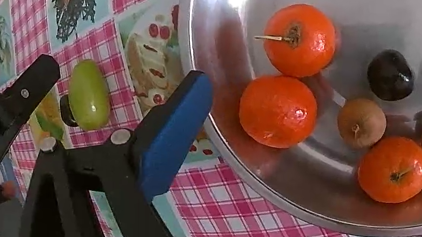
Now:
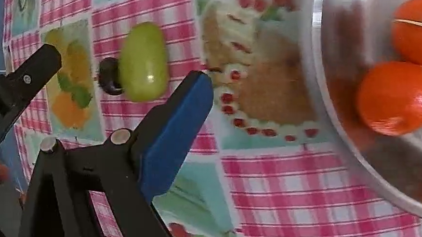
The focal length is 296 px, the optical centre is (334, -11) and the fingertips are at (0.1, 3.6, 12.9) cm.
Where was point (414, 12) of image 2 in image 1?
[276, 26]
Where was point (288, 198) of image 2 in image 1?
[221, 208]
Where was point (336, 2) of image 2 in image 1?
[209, 24]
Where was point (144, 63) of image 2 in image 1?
[88, 96]
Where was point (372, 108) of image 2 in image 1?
[250, 123]
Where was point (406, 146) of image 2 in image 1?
[305, 158]
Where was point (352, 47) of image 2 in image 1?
[234, 65]
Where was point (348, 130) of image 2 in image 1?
[235, 145]
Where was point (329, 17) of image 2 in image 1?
[204, 39]
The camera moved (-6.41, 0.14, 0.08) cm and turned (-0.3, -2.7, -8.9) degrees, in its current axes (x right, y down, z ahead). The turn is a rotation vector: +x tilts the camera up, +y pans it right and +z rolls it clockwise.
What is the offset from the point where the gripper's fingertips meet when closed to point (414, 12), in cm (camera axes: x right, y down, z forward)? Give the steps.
Same point in image 1: (276, 26)
Lens distortion: small
With the camera's turn undone = (276, 26) rotated by (0.3, 2.7, 8.9) degrees = (285, 16)
Disparity in x = 285 - 414 = -129 px
Pixels from centre = 285 - 334 = -49 px
Depth = (focal length * move right - pixels from centre * move ahead) / disparity = (296 * (-6.41) - (-49) * 0.08) / (-129) = (-1897.36 - (-3.92)) / (-129) = -1893.44 / (-129) = 14.7 cm
Right of the camera = (x - centre x) * depth / focal length = (414 - 334) * 14.7 / 296 = 4.0 cm
Down from the camera = (y - centre y) * depth / focal length = (12 - (-11)) * 14.7 / 296 = 1.1 cm
From the fingertips = (right, down, depth) - fingertips = (4.0, 1.1, 14.7) - (0.1, 3.6, 12.9) = (3.9, -2.5, 1.8) cm
Between the fingers? no
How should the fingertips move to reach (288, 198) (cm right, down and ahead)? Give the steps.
Same point in image 1: (221, 208)
Lens distortion: too large to triangulate
Depth: about 15.6 cm
Right of the camera: about -3.0 cm
Down from the camera: about 13.6 cm
From the fingertips = (right, down, depth) - fingertips = (-3.0, 13.6, 15.6) - (0.1, 3.6, 12.9) = (-3.1, 10.0, 2.7) cm
Between the fingers? no
